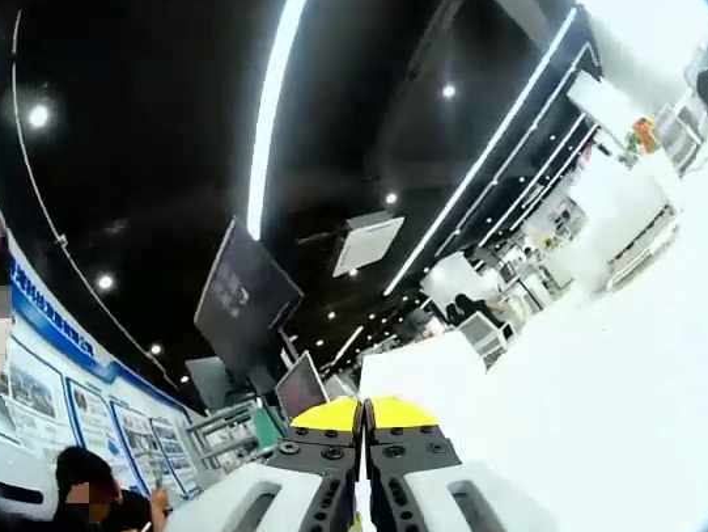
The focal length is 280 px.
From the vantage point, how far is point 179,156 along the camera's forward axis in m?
1.75

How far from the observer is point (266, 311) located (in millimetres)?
842

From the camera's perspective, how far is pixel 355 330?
577.2 cm

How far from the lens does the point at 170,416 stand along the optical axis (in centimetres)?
326.6

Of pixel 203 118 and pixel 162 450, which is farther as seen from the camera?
pixel 162 450

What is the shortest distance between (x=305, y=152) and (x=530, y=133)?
4.32 metres

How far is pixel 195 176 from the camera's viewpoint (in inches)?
77.79

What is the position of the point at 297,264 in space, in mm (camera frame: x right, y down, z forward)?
(-764, -28, 3697)

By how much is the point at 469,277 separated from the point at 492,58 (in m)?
4.46

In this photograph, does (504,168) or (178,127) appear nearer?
(178,127)

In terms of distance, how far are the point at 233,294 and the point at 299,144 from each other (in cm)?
188.7

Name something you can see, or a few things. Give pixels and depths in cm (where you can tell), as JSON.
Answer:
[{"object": "seated person", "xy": [97, 497]}, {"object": "papers", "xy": [420, 371]}, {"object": "bright counter", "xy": [649, 374]}, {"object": "dark monitor", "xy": [247, 295], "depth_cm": 86.6}]

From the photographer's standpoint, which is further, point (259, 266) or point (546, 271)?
point (546, 271)

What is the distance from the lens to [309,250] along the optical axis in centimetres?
363.8

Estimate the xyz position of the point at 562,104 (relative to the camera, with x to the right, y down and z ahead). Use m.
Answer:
(4.138, -3.318, 3.627)

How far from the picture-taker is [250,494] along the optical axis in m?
0.04

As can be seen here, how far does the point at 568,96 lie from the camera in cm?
349.7

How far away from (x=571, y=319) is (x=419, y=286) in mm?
5777
